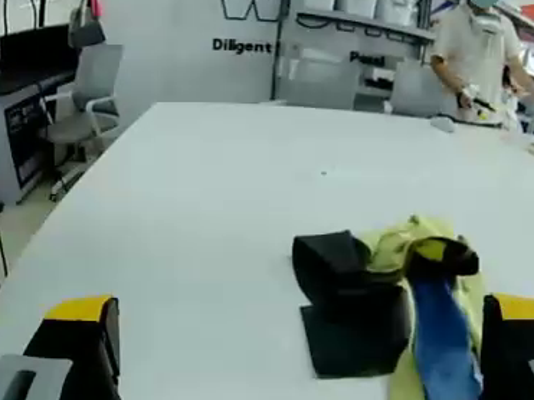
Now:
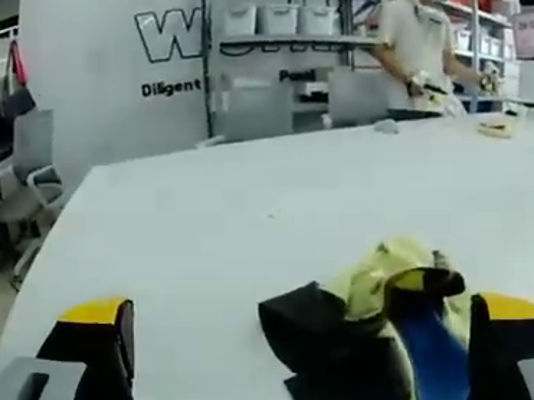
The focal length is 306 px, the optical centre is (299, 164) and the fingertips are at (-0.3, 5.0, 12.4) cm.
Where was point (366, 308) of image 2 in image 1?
[387, 263]
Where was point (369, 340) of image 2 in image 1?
[384, 286]
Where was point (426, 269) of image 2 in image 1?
[449, 242]
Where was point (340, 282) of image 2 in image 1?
[370, 236]
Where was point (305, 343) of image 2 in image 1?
[328, 279]
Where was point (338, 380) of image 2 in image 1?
[348, 317]
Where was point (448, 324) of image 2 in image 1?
[456, 297]
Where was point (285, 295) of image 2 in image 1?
[320, 236]
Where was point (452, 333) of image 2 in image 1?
[458, 304]
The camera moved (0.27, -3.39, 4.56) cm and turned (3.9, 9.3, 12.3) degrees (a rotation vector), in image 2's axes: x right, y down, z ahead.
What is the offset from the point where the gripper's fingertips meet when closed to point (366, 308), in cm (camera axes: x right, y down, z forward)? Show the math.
Match in image 1: (387, 263)
Lens distortion: too large to triangulate
Depth: about 29.6 cm
Right of the camera: about 7.1 cm
Down from the camera: about 15.4 cm
From the fingertips = (right, down, depth) - fingertips = (7.1, 15.4, 29.6) - (-0.3, 5.0, 12.4) = (7.4, 10.4, 17.2) cm
Between the fingers? no
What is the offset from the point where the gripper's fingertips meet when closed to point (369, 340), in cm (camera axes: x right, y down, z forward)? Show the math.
Match in image 1: (384, 286)
Lens distortion: too large to triangulate
Depth: about 24.7 cm
Right of the camera: about 6.5 cm
Down from the camera: about 16.5 cm
From the fingertips = (right, down, depth) - fingertips = (6.5, 16.5, 24.7) - (-0.3, 5.0, 12.4) = (6.8, 11.5, 12.3) cm
Between the fingers? no
